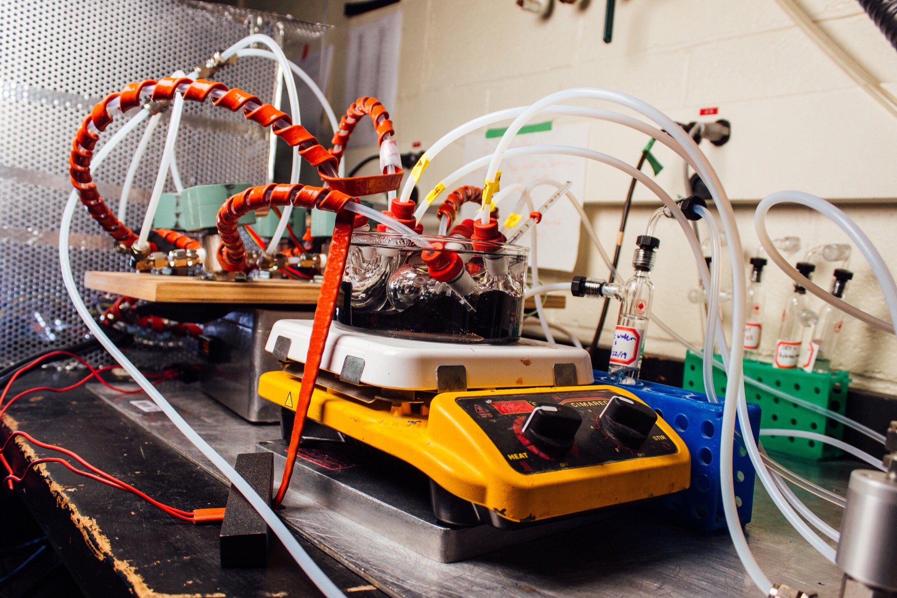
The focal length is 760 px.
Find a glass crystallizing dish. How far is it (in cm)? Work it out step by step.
Location: (433, 288)
Edges: (343, 281), (521, 293)
Size in pixels = √((521 - 343)² + (293 - 281)²) = 178 px
Real size ≈ 15.6 cm
Distance = focal length · real size / size in pixels = 760 · 15.6 / 178 = 66.6 cm
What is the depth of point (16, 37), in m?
1.053
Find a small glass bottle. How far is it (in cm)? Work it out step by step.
Location: (632, 314)
Edges: (620, 382), (647, 235)
Size in pixels = √((647 - 620)² + (382 - 235)²) = 149 px
Real size ≈ 13.9 cm
Distance = focal length · real size / size in pixels = 760 · 13.9 / 149 = 70.9 cm
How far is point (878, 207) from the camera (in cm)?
85.0
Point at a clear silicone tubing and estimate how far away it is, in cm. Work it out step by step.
Location: (737, 319)
Edges: (615, 92), (766, 588)
Size in pixels = √((766 - 615)² + (588 - 92)²) = 518 px
Real size ≈ 37.5 cm
Distance = focal length · real size / size in pixels = 760 · 37.5 / 518 = 55.0 cm
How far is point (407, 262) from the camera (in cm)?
66.1
